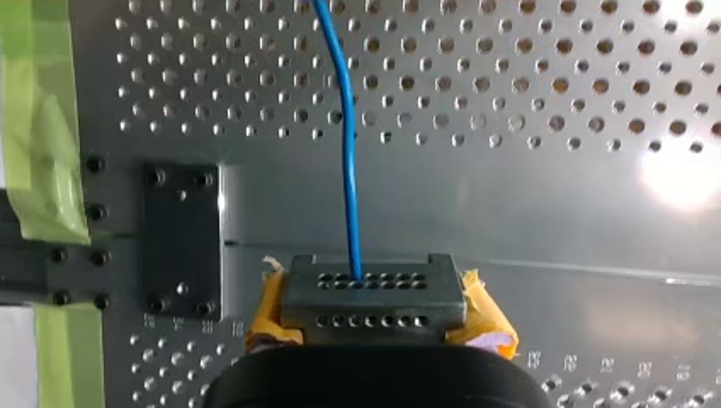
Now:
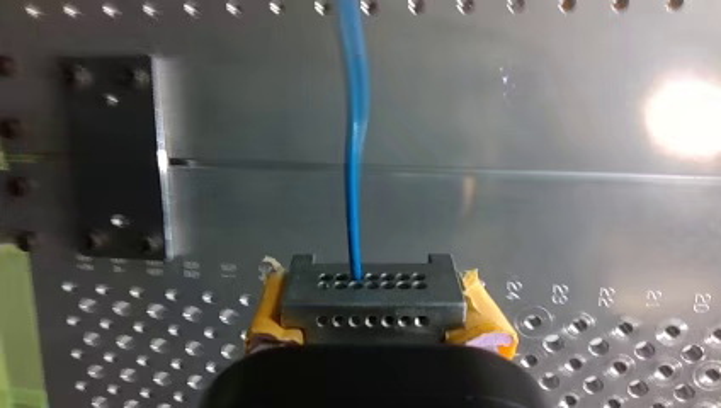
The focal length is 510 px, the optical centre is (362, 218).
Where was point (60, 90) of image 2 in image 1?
[142, 186]
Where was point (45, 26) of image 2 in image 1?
[133, 136]
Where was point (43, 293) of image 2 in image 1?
[110, 344]
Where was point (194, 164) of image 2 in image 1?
[244, 245]
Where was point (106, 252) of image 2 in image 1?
[169, 313]
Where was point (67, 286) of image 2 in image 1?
[132, 339]
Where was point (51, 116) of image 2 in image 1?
[133, 205]
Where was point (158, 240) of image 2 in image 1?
[214, 305]
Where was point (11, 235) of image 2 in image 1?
[90, 296]
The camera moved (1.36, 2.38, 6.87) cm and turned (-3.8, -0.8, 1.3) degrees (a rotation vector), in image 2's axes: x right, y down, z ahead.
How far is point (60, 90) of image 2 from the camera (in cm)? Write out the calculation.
In image 1: (142, 186)
Lens distortion: small
Without the rotation = (142, 186) rotated by (3.8, 0.8, -1.3) degrees = (148, 157)
Shift in x = 148 − 60 = 88 px
Pixels from centre = 148 − 362 = -214 px
Depth = (focal length × move right − pixels from centre × move ahead) / shift = (510 × 1.36 − (-214) × 6.87) / 88 = (693.6 − (-1470.18)) / 88 = 2163.78 / 88 = 24.6 cm
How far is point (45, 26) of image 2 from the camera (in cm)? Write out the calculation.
In image 1: (133, 136)
Lens distortion: small
Without the rotation = (133, 136) rotated by (3.8, 0.8, -1.3) degrees = (136, 107)
Shift in x = 136 − 45 = 91 px
Pixels from centre = 136 − 362 = -226 px
Depth = (focal length × move right − pixels from centre × move ahead) / shift = (510 × 1.36 − (-226) × 6.87) / 91 = (693.6 − (-1552.62)) / 91 = 2246.22 / 91 = 24.7 cm
